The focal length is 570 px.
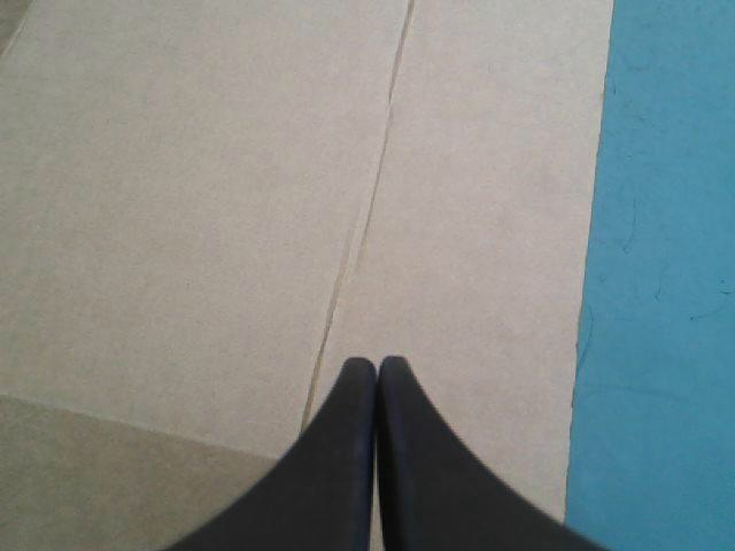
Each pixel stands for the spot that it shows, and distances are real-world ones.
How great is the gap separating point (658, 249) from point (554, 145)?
6.5 centimetres

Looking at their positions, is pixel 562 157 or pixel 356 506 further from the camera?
pixel 562 157

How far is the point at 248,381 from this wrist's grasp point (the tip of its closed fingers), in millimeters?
122

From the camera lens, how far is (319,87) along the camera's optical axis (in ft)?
0.916

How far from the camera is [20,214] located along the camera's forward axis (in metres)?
0.257

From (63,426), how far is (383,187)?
16.4 cm

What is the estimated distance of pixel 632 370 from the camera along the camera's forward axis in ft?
0.759

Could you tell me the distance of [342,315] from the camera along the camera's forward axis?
24.1cm

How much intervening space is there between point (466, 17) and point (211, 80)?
0.436 feet

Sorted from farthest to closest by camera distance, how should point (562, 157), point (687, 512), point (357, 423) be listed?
point (562, 157) → point (687, 512) → point (357, 423)

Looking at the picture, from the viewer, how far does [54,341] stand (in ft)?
0.780

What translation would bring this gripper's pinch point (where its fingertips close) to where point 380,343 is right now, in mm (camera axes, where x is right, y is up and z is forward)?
(5, -7, 114)

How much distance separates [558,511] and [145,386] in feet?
0.551

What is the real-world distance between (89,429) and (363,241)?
0.134 metres

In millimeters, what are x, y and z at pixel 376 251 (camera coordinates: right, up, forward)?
(4, -1, 250)

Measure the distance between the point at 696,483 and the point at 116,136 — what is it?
0.942 ft

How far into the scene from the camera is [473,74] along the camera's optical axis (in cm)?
28.1

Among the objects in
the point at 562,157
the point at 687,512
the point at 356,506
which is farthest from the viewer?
the point at 562,157

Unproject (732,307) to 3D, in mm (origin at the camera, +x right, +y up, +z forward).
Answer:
(153, -24, 239)

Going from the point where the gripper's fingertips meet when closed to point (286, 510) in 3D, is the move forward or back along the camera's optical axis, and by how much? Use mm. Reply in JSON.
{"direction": "back", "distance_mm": 55}

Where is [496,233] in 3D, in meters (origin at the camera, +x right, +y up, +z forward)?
(0.058, 0.007, 0.252)

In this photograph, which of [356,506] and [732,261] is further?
[732,261]

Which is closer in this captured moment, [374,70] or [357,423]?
[357,423]

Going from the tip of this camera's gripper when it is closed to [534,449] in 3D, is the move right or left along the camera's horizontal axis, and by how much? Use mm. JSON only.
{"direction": "right", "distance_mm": 64}

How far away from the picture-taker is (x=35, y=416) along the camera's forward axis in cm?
22.8

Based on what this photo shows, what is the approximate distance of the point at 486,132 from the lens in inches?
10.62

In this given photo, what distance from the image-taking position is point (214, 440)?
224 mm
